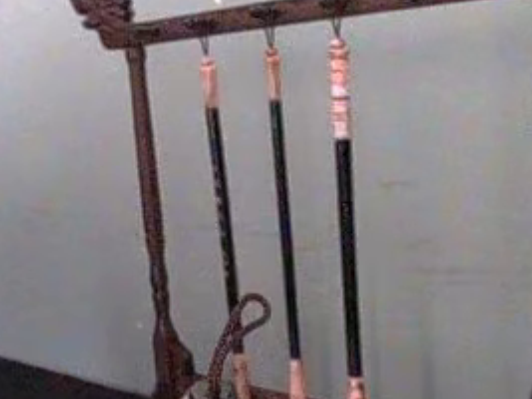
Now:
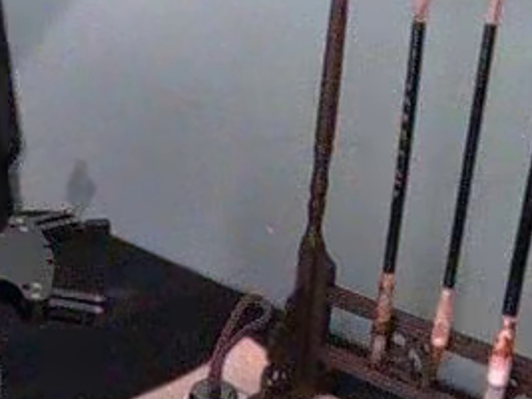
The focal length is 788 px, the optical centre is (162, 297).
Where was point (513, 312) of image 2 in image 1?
[358, 372]
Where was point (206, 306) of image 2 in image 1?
out of view
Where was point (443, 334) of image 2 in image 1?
out of view
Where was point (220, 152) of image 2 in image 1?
[77, 256]
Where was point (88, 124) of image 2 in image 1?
out of view
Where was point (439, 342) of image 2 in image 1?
out of view
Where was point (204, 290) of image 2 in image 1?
out of view
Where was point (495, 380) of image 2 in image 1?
out of view
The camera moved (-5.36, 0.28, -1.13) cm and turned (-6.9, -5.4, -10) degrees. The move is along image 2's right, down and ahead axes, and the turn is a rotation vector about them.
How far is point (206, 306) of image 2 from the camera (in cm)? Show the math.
Match in image 1: out of view, so can't triangulate
Estimated depth ≈ 79.0 cm
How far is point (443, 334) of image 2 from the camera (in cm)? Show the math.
Match in image 1: out of view, so can't triangulate
Estimated depth ≈ 48.8 cm
